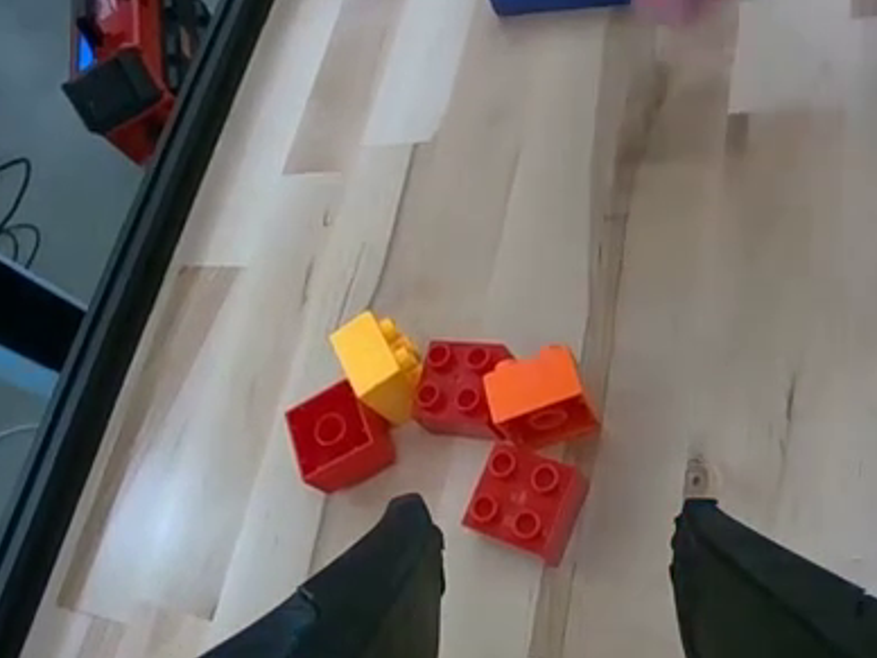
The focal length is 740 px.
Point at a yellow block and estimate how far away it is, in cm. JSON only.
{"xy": [378, 353], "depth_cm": 27.3}
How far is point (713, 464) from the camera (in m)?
0.248
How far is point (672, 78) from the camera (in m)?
0.315
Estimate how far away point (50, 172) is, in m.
1.964
